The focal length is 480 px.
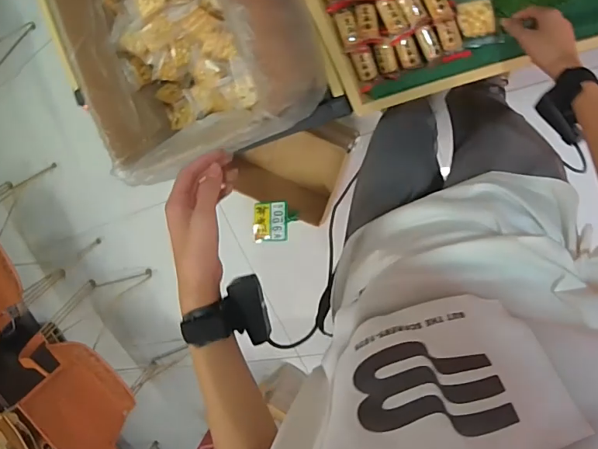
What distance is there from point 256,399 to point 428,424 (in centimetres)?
25.6

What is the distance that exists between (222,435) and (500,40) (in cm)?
62.5

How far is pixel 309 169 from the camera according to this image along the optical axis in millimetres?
1516

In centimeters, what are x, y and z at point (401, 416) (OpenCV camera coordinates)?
(5.9, 11.2, 25.8)

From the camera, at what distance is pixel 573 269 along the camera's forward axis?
35.2cm

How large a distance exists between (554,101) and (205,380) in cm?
49.2

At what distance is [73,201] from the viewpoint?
6.737ft

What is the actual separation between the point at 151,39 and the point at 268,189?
954 millimetres

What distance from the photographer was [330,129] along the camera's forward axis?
1.441m

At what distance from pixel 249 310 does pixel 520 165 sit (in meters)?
0.341

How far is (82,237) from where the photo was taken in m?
2.147

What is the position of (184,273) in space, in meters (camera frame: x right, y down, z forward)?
(-0.115, 0.050, 0.469)

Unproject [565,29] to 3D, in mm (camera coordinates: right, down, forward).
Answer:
(325, -238, 482)

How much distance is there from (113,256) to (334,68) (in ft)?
5.876

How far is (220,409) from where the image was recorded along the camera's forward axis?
1.459 feet

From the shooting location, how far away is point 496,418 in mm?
228

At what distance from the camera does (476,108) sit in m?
0.921

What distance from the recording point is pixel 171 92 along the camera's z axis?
783mm
